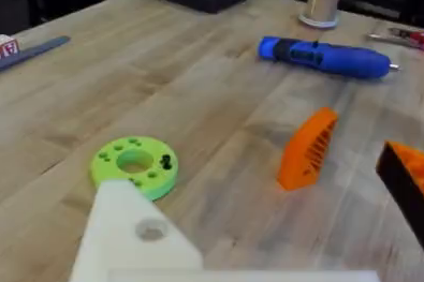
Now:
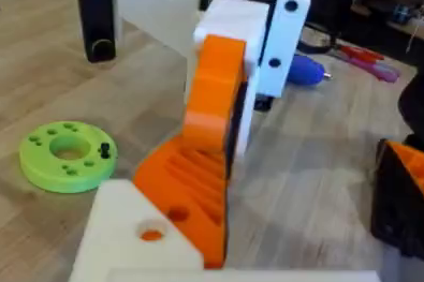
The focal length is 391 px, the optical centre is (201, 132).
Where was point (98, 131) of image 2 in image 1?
[159, 144]
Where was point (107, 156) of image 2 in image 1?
[169, 166]
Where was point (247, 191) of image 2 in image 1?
[310, 193]
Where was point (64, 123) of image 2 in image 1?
[129, 139]
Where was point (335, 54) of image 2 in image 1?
[404, 41]
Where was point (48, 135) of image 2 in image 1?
[115, 151]
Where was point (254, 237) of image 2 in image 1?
[319, 240]
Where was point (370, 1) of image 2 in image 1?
out of view
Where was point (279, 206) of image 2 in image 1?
[345, 207]
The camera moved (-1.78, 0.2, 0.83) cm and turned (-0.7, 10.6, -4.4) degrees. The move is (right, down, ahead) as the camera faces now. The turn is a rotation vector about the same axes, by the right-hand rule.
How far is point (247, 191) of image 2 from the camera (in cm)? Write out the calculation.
In image 1: (310, 193)
Lens distortion: small
Without the rotation = (310, 193) rotated by (0.7, -10.6, 4.4) degrees = (230, 191)
Parallax in x = 230 - 247 = -17 px
Pixels from centre = 230 - 201 = 29 px
Depth = (focal length * move right - pixels from centre * move ahead) / parallax = (391 * (-1.78) - 29 * 0.83) / (-17) = (-695.98 - 24.07) / (-17) = -720.05 / (-17) = 42.4 cm
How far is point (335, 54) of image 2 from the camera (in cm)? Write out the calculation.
In image 1: (404, 41)
Lens distortion: small
Without the rotation = (404, 41) rotated by (0.7, -10.6, 4.4) degrees = (326, 55)
Parallax in x = 326 - 335 = -9 px, too small to triangulate
Depth ≈ 81.1 cm
